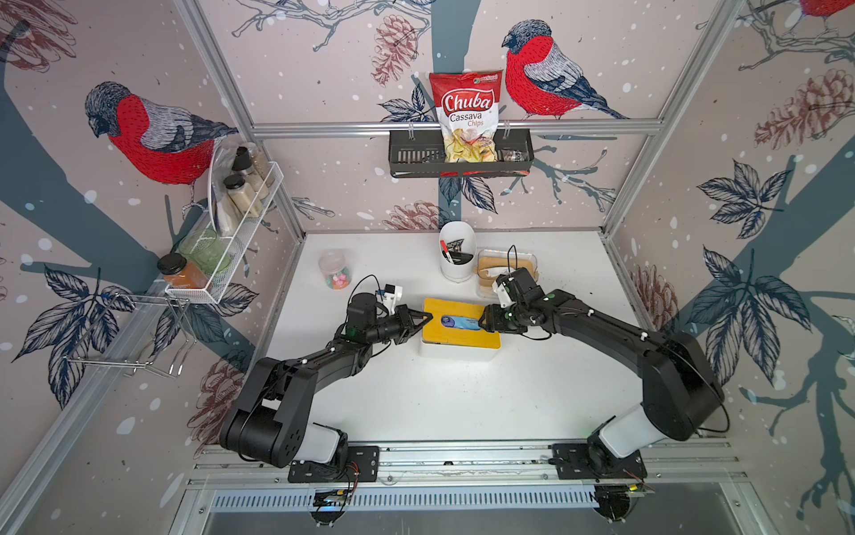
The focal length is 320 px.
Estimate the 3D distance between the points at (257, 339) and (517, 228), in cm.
98.3
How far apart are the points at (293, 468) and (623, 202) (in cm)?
127.7
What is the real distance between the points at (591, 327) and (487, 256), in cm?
51.8
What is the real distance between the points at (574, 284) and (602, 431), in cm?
53.0
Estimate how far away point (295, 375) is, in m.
0.468
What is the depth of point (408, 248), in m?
1.185
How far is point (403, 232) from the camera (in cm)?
126.9
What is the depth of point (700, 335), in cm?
86.0
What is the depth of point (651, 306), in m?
1.041
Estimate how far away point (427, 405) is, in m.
0.839
